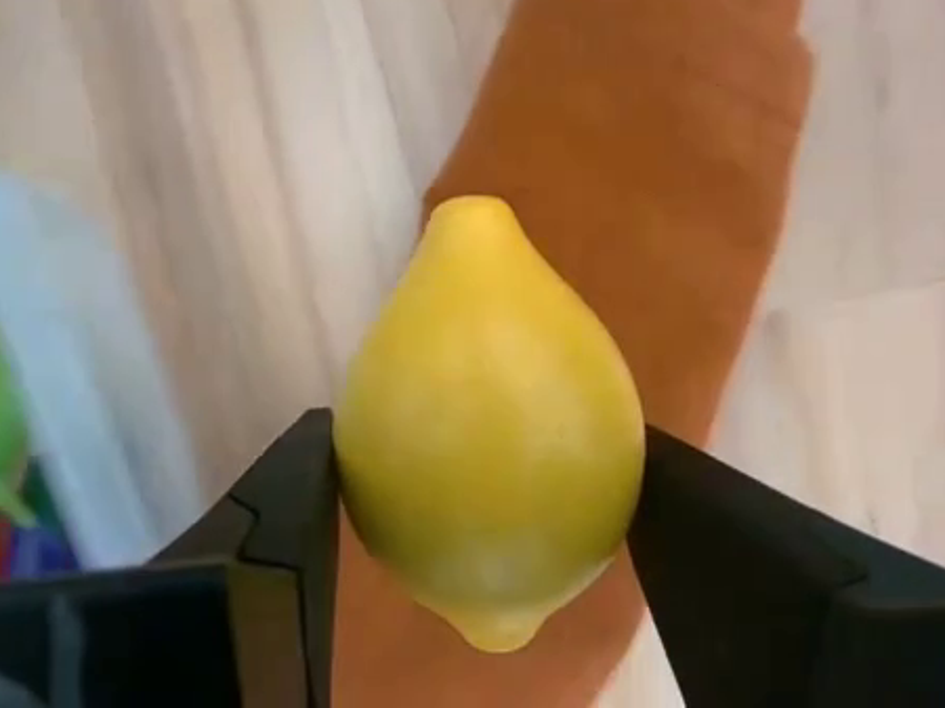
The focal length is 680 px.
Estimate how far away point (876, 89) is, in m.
0.159
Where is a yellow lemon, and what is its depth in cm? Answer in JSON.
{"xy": [488, 435], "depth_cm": 8.6}
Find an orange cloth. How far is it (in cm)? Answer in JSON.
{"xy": [633, 129], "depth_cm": 14.1}
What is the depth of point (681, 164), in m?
0.145
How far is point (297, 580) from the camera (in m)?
0.061
